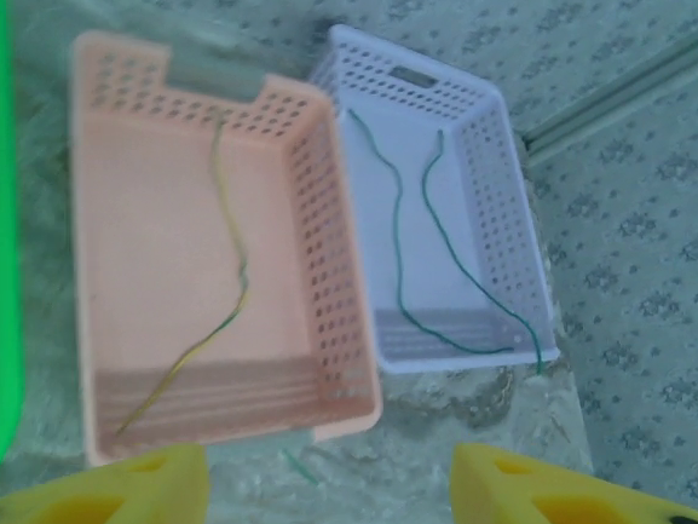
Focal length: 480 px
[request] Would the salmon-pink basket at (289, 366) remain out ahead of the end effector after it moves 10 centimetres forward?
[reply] Yes
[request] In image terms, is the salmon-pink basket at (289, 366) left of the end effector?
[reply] Yes
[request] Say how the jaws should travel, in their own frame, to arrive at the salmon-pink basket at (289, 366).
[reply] 3.3 centimetres left, 17.3 centimetres down and 28.7 centimetres forward
